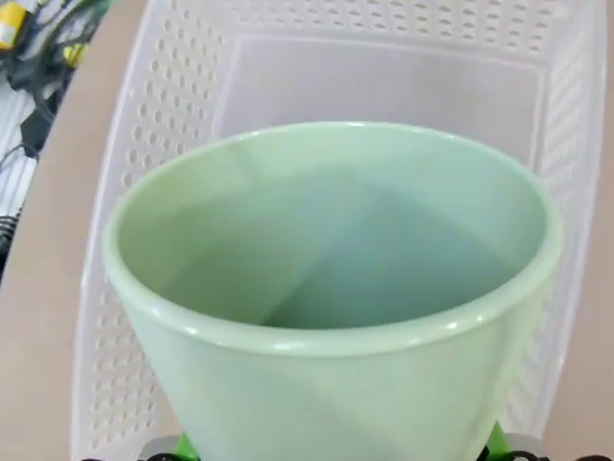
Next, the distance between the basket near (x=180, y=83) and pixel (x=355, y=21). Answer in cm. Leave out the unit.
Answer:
10.5
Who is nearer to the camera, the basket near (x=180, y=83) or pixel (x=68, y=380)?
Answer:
basket near (x=180, y=83)
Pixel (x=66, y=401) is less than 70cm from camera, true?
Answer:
Yes.
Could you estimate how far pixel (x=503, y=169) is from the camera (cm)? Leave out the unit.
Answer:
9.5
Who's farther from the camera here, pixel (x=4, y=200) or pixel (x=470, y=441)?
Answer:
pixel (x=4, y=200)
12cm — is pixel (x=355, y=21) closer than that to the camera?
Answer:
No.
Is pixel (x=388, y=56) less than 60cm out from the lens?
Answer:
Yes.
